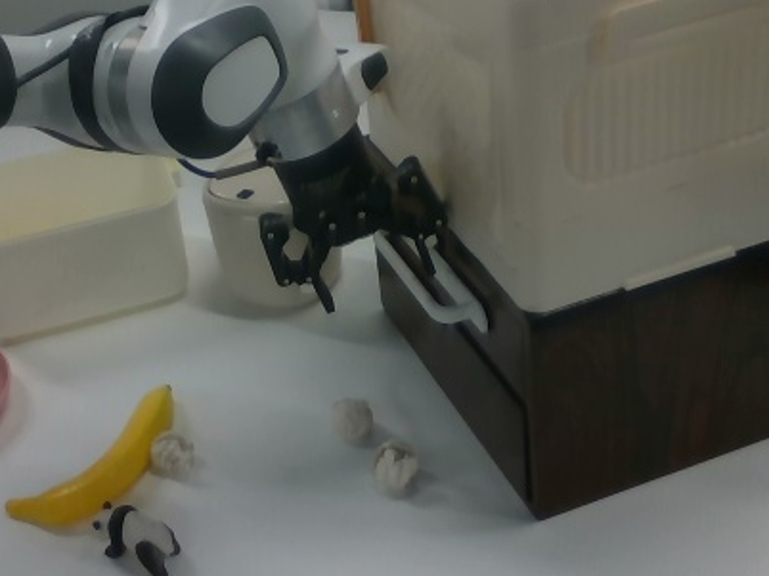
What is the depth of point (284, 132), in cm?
84.8
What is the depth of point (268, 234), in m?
0.934
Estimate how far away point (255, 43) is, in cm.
76.9
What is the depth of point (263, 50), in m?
0.776
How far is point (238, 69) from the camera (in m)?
0.762
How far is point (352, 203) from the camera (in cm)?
92.7
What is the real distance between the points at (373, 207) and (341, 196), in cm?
4.8
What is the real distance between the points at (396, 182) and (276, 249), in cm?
11.2
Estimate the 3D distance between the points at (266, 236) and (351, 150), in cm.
10.6
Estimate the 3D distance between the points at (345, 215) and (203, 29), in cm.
23.1
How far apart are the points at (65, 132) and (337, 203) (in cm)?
21.1
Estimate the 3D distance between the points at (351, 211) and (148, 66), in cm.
24.5
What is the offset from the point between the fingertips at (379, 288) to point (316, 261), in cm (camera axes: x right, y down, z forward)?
-5.4, -2.3, -4.3
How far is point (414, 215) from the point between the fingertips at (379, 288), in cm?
7.3
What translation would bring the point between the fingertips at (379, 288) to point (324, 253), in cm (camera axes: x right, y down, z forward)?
-4.8, -2.9, -4.7
